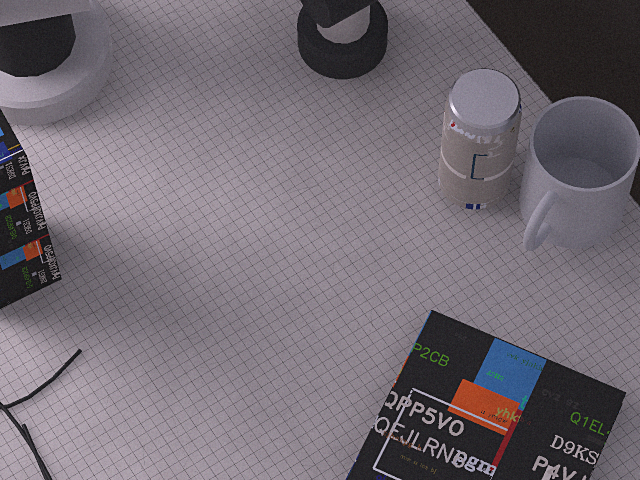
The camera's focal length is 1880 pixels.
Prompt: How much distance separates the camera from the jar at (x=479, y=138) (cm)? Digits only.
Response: 147

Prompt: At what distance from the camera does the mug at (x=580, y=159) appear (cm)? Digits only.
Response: 159

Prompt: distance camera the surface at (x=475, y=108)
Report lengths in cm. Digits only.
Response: 147

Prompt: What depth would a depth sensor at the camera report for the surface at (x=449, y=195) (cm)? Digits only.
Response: 157

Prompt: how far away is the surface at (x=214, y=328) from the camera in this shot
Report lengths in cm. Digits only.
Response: 153

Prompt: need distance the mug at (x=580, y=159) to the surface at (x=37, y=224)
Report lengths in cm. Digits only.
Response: 46

